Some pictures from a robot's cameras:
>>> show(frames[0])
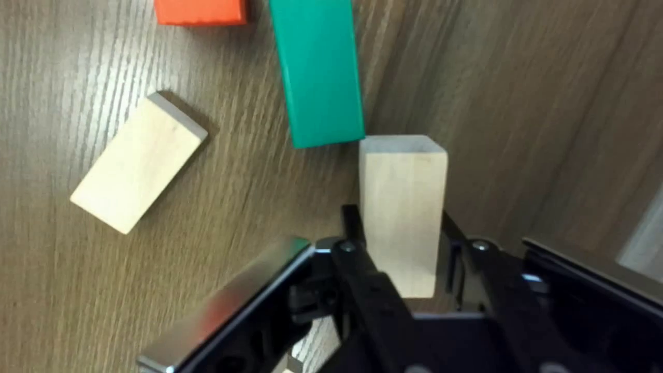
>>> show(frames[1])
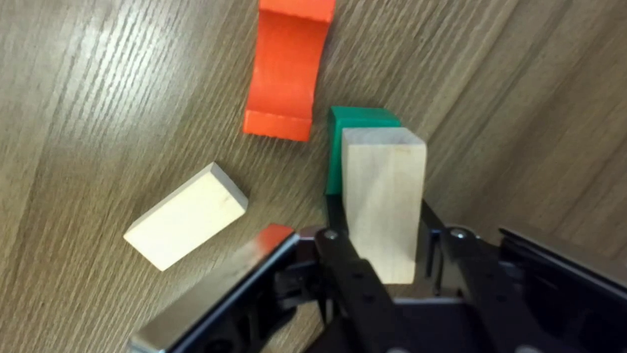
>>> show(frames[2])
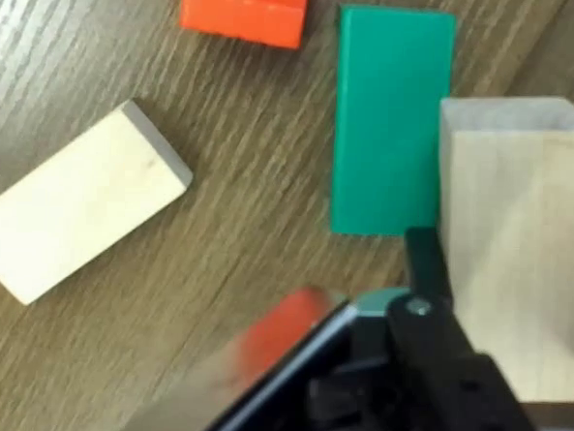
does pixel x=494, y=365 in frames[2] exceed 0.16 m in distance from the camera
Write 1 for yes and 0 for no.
0
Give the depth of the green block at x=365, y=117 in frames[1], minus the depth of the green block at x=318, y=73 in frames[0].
0.023 m
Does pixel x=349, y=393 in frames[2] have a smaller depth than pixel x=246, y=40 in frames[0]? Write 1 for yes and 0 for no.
1
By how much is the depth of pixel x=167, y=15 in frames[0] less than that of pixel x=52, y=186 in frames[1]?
0.060 m
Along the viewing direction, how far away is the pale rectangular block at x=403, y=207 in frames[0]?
Roughly 0.149 m
